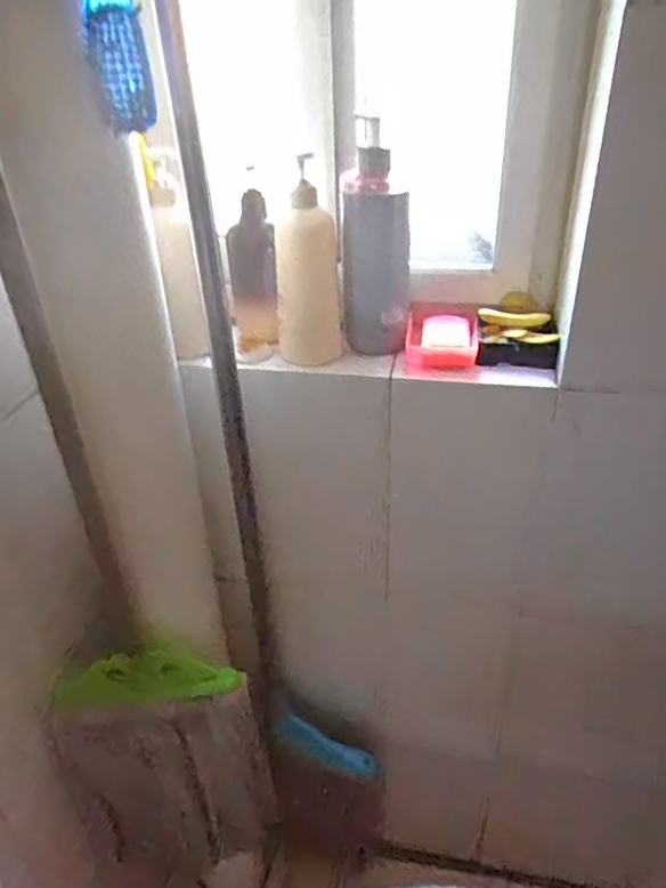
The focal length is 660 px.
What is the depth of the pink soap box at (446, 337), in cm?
73.2
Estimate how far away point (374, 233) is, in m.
0.665
